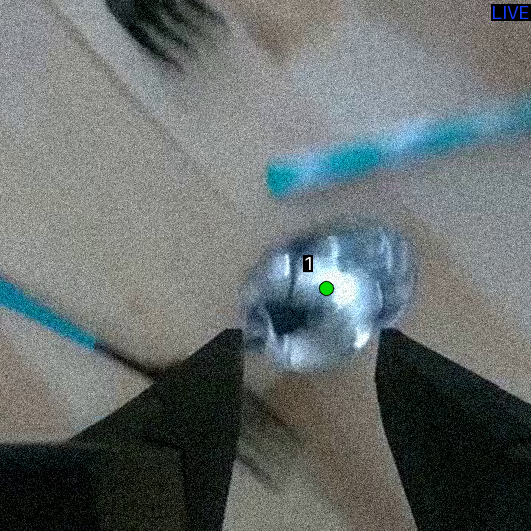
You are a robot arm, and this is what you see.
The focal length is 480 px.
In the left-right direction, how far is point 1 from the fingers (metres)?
right 0.007m
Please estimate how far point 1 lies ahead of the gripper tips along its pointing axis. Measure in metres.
0.035m
